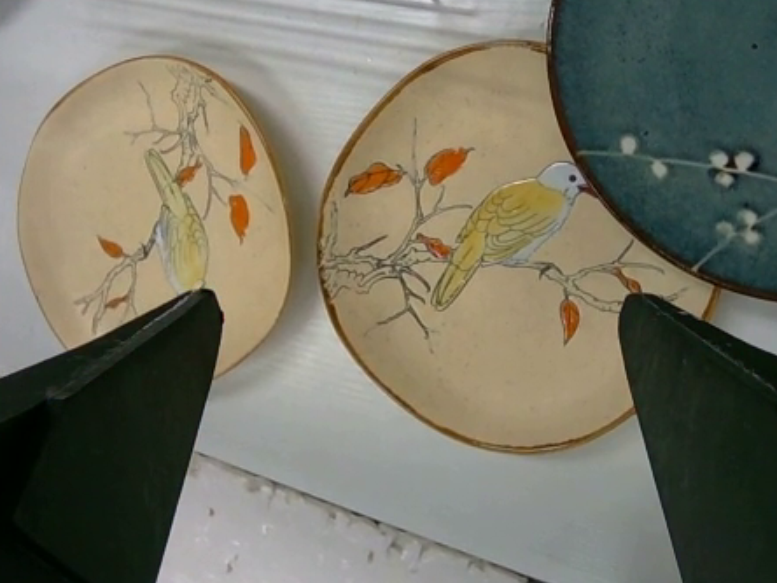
In order to align with the dark teal bowl at <772, 55>, should the arm translate left or right?
Answer: right
How far forward, along the gripper's axis, is the dark teal bowl at <772, 55> from the tips of the jaws (m)? A rough figure will do. Leave out the unit.
Answer: 0.16
